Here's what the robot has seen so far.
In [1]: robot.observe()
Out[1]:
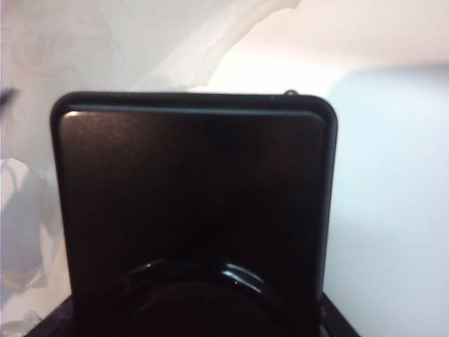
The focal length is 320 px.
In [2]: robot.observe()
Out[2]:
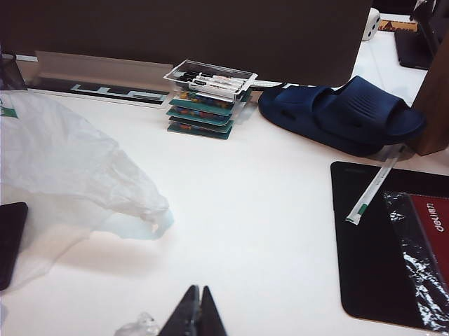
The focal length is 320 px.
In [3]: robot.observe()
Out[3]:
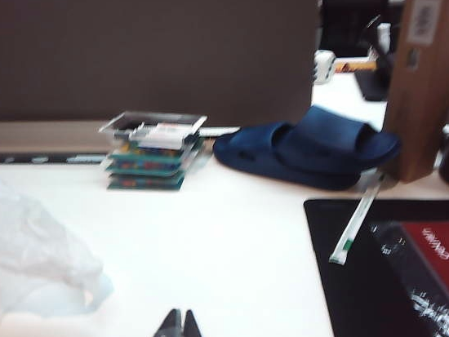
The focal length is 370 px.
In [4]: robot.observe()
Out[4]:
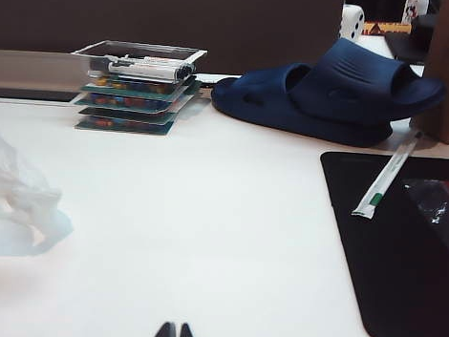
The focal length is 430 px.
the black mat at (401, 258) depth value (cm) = 37
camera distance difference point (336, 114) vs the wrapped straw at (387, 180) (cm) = 9
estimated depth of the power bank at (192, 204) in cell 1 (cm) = 8
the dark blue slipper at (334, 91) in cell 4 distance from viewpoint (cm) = 55
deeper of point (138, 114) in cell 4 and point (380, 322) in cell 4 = point (138, 114) in cell 4
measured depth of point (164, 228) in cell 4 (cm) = 40
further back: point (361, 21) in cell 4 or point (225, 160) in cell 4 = point (361, 21) in cell 4
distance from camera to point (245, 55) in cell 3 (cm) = 73
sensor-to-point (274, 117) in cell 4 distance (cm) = 60
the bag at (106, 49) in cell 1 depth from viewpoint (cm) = 21
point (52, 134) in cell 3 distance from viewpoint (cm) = 80
